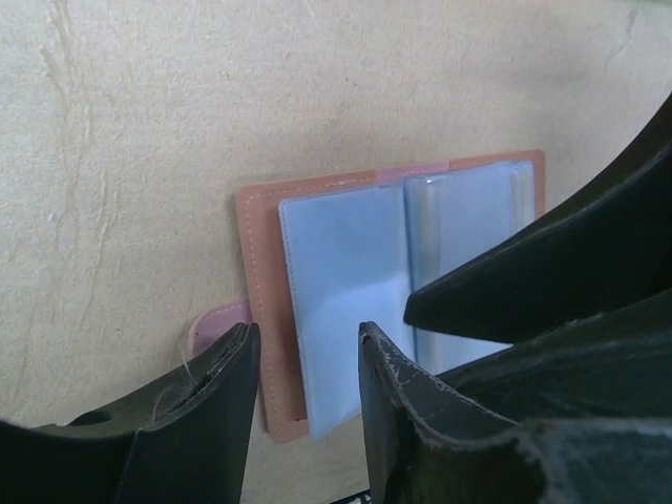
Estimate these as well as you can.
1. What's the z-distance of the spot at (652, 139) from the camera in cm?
13.3
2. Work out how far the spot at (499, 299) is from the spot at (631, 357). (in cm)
6.0
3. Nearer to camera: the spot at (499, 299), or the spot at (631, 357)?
spot at (631, 357)
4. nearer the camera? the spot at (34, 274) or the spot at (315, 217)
spot at (34, 274)
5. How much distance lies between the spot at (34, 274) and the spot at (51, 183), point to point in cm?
2.9
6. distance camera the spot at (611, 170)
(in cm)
14.1
